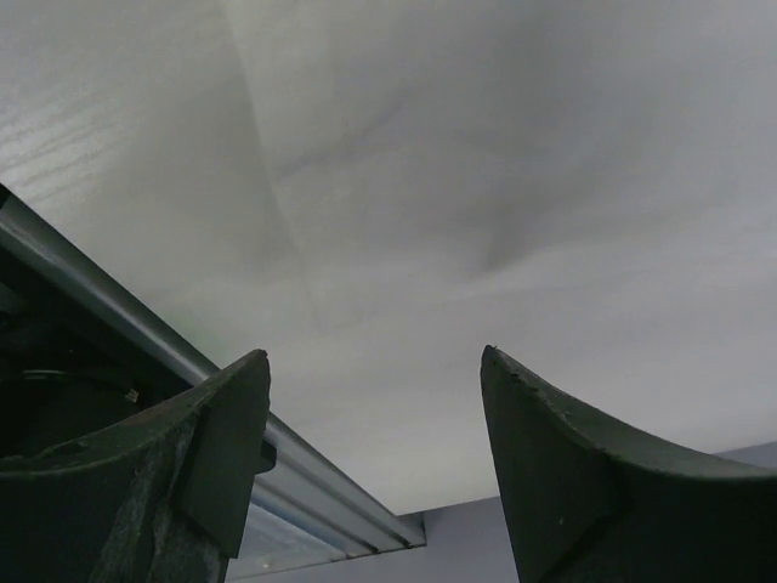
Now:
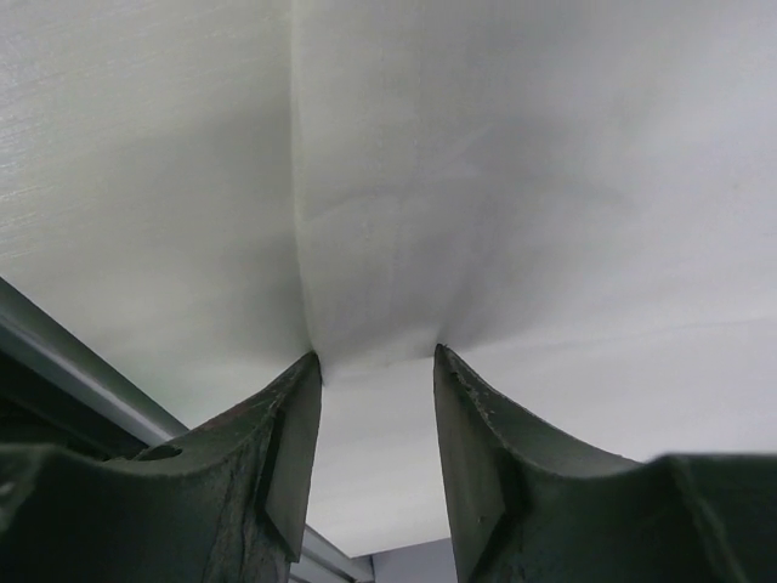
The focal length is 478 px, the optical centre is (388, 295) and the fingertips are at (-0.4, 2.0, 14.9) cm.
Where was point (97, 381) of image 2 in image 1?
[139, 321]
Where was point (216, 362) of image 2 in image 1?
[235, 303]
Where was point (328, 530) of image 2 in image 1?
[368, 482]
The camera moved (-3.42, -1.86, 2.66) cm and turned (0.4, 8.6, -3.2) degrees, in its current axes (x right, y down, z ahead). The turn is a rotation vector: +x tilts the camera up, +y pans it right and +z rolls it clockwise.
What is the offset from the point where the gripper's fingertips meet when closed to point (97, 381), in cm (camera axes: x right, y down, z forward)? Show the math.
Same point in image 1: (139, 321)
Lens distortion: small
Corrected for the turn = (139, 321) rotated by (-0.4, -8.6, 3.2) degrees = (38, 310)
Parallax in y = 310 − 381 = -71 px
Pixels from centre = 310 − 295 = 15 px
Depth = (focal length × move down − pixels from centre × move ahead) ÷ parallax = (478 × (-1.86) − 15 × 2.66) ÷ (-71) = (-889.08 − 39.9) ÷ (-71) = -928.98 ÷ (-71) = 13.1 cm
Right of the camera = (x − centre x) × depth ÷ focal length = (97 − 388) × 13.1 ÷ 478 = -8.0 cm
Down from the camera = (y − centre y) × depth ÷ focal length = (381 − 295) × 13.1 ÷ 478 = 2.4 cm
From the fingertips = (right, down, depth) − fingertips = (-8.0, 2.4, 13.1) − (-0.4, 2.0, 14.9) = (-7.6, 0.4, -1.8) cm
If I closed now, would that point be between the fingertips? no
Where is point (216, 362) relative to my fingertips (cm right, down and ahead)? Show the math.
Same point in image 1: (235, 303)
Lens distortion: small
Corrected for the turn = (235, 303) rotated by (-0.4, -8.6, 3.2) degrees = (151, 296)
Parallax in y = 296 − 362 = -66 px
Pixels from centre = 296 − 295 = 1 px
Depth = (focal length × move down − pixels from centre × move ahead) ÷ parallax = (478 × (-1.86) − 1 × 2.66) ÷ (-66) = (-889.08 − 2.66) ÷ (-66) = -891.74 ÷ (-66) = 13.5 cm
Right of the camera = (x − centre x) × depth ÷ focal length = (216 − 388) × 13.5 ÷ 478 = -4.9 cm
Down from the camera = (y − centre y) × depth ÷ focal length = (362 − 295) × 13.5 ÷ 478 = 1.9 cm
From the fingertips = (right, down, depth) − fingertips = (-4.9, 1.9, 13.5) − (-0.4, 2.0, 14.9) = (-4.5, -0.1, -1.4) cm
If I closed now, would that point be between the fingertips? maybe
